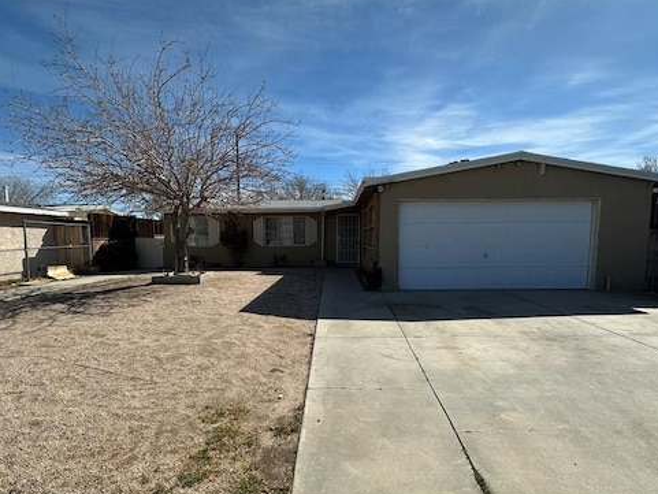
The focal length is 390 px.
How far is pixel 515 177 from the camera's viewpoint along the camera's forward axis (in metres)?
9.54

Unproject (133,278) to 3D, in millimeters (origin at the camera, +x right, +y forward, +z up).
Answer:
(-6476, 12811, -1083)

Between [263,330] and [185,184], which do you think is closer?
[263,330]

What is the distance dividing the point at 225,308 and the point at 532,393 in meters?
5.68

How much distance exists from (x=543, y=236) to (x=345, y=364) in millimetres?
7469

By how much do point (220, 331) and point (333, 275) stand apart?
24.9 ft

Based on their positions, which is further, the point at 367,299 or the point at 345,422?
the point at 367,299

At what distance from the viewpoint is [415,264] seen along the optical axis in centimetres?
970

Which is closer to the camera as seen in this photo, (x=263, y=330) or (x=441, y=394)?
(x=441, y=394)

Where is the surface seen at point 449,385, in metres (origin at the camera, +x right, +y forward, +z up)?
(1.22, 3.87, -1.41)

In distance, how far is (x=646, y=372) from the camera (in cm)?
418

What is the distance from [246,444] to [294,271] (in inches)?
461

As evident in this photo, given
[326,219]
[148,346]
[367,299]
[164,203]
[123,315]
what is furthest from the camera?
[326,219]

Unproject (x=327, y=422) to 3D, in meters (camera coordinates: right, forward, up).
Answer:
(-0.01, 3.12, -1.45)

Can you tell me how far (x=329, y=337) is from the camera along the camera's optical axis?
18.8 feet

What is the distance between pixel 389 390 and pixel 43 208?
1572cm

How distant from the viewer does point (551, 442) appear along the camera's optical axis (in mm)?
2802

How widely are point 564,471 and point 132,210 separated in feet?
37.8

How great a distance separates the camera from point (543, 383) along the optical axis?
153 inches

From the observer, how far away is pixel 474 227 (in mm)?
9702

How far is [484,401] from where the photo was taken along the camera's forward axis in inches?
137

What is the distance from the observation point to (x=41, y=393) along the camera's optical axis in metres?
3.69

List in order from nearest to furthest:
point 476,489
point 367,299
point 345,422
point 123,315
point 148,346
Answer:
point 476,489
point 345,422
point 148,346
point 123,315
point 367,299
